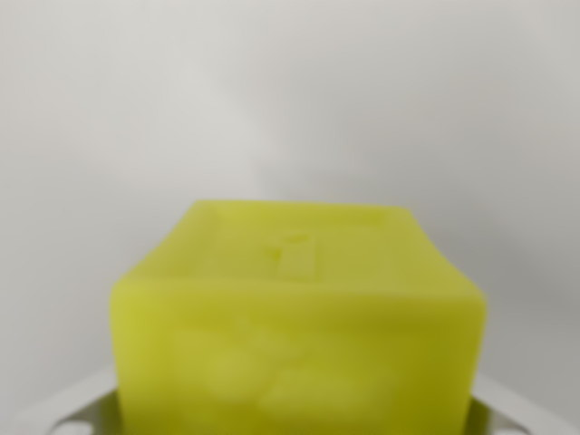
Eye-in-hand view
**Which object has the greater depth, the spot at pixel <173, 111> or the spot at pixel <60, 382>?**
the spot at pixel <60, 382>

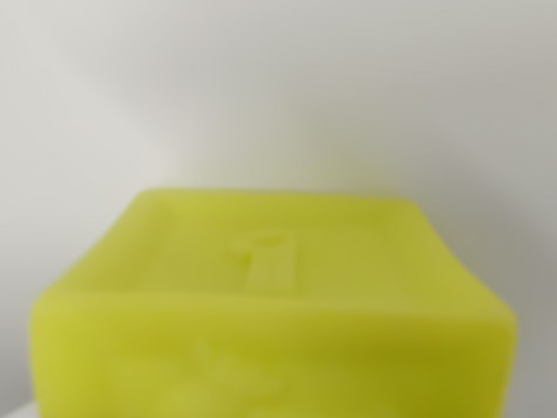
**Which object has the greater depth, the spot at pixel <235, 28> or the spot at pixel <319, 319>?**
the spot at pixel <235, 28>

